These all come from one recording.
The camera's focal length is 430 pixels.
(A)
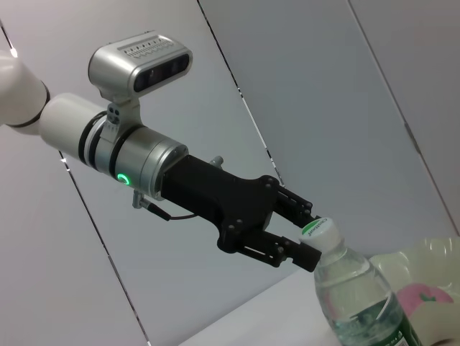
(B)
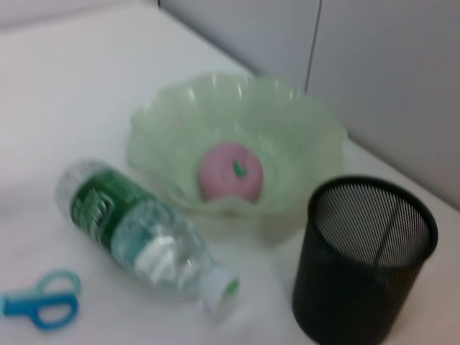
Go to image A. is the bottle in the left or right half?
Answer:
right
